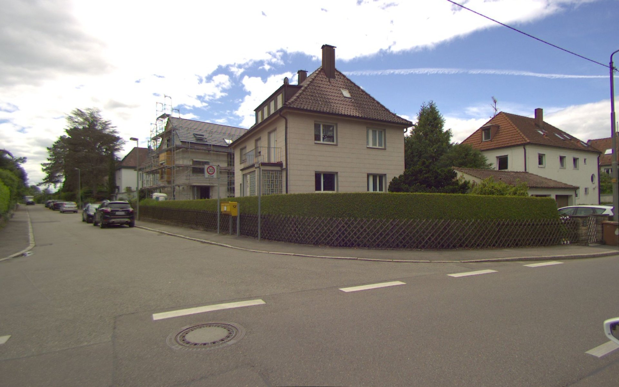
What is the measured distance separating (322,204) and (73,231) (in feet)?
47.4

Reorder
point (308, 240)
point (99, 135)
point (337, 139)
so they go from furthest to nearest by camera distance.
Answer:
1. point (99, 135)
2. point (337, 139)
3. point (308, 240)

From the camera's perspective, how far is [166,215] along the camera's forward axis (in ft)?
68.0

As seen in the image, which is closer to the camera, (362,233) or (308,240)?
(362,233)

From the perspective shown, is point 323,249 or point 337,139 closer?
point 323,249

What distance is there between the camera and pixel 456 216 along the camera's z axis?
10904mm

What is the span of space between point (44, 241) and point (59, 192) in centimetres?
8274

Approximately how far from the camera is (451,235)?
1035cm

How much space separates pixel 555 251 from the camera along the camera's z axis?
9851 millimetres

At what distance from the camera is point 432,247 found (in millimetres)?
10344

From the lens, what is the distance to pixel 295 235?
11393 mm

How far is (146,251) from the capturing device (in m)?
10.3

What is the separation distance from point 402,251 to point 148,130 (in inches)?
1573

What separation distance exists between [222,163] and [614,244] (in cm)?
3547

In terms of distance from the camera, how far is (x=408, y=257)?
891cm

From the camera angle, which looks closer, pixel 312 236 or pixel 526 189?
pixel 312 236

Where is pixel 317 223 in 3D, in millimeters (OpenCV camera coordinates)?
(208, 942, 11252)

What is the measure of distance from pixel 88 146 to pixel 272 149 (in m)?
53.2

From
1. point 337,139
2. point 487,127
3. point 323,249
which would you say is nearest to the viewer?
point 323,249

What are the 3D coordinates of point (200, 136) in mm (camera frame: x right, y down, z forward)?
(-13522, -6892, 38368)

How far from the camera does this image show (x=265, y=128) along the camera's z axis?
20.7m

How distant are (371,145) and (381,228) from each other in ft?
35.9

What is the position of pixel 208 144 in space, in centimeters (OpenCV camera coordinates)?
(-1233, -584, 3776)
